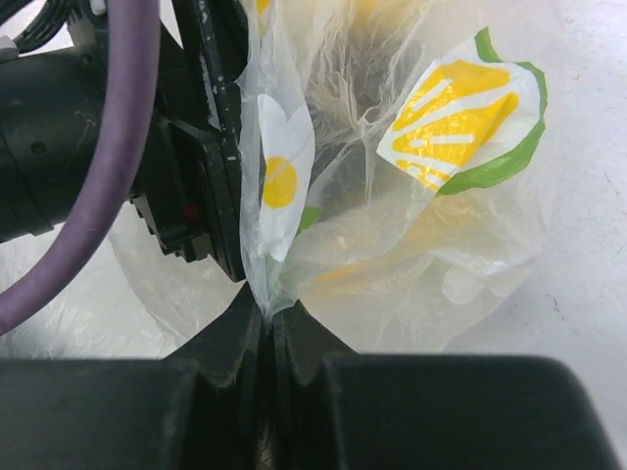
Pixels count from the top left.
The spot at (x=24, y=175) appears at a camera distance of 12.1 centimetres.
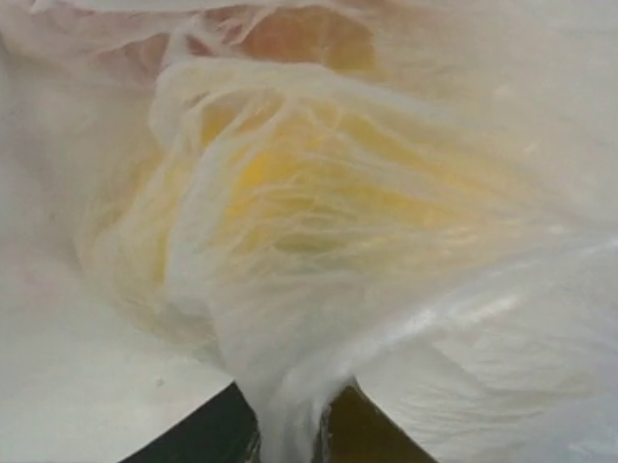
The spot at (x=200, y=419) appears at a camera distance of 9.5 centimetres.
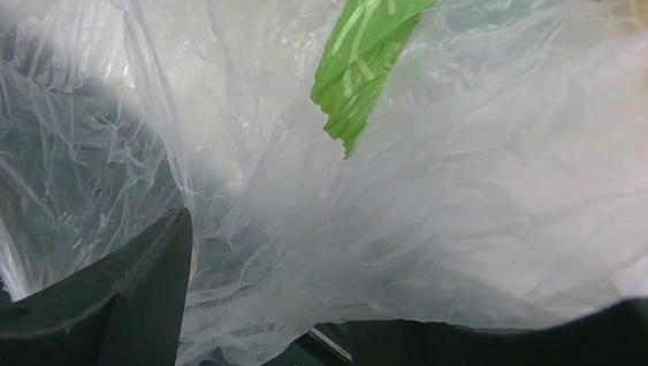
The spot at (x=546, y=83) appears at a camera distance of 17.0 centimetres.
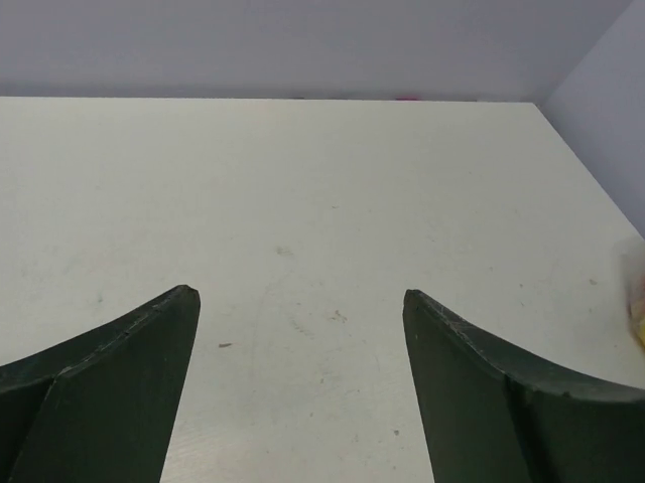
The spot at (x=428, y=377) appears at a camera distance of 11.6 centimetres.
